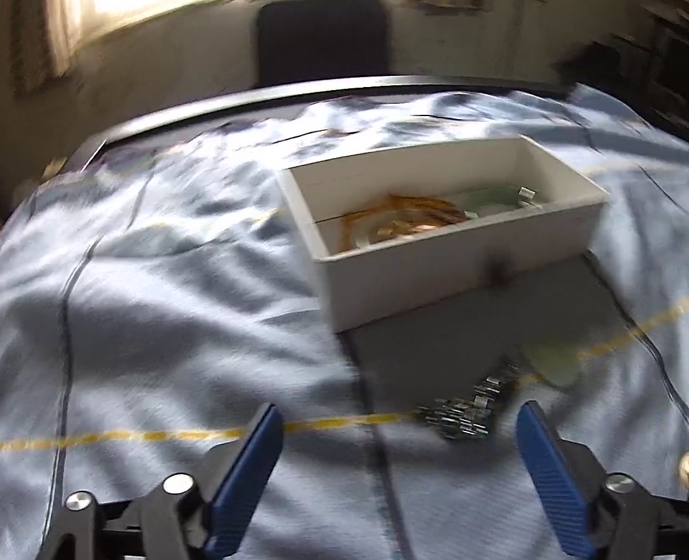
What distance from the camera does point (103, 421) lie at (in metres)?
0.15

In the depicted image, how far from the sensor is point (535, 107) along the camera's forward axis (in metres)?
0.47

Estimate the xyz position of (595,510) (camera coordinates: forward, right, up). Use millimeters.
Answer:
(56, 51, -48)

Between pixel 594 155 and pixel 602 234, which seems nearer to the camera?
pixel 602 234

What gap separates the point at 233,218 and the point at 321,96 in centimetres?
31.2

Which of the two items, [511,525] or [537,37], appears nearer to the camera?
[511,525]

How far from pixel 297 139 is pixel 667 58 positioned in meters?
1.71

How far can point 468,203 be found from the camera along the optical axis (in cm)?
26.0

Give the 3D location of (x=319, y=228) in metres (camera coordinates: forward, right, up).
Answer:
(0.244, -0.017, 0.033)

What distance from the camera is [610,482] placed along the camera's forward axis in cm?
6.0

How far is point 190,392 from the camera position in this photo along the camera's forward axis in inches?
6.26

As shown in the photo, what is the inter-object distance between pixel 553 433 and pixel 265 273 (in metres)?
0.17

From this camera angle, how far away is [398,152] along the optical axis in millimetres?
236

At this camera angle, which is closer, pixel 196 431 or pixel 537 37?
pixel 196 431

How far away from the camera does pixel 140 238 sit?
0.761ft

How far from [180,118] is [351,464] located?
0.49 metres

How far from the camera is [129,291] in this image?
7.38 inches

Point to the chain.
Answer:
(470,405)
